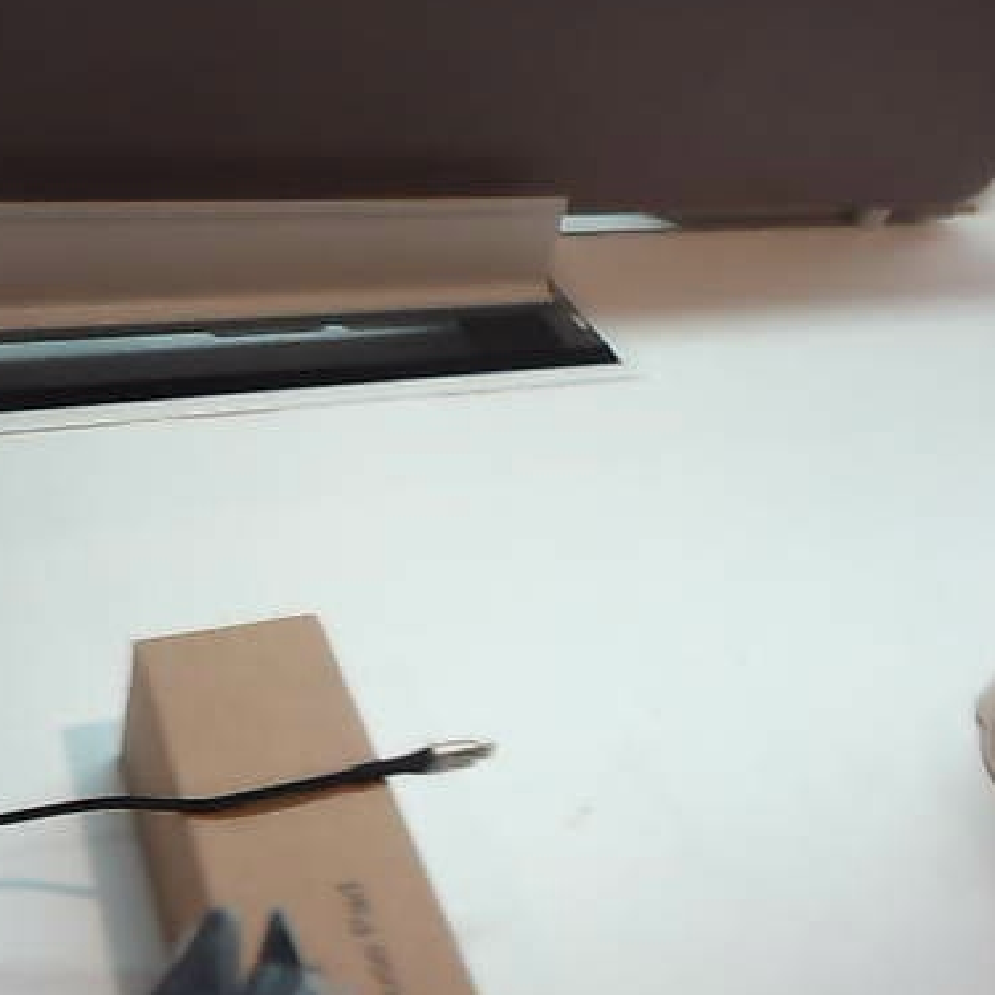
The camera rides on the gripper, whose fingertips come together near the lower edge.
The horizontal offset in the image from the tool tip to the box at pixel x=240, y=707 is 3.3 cm to the left.
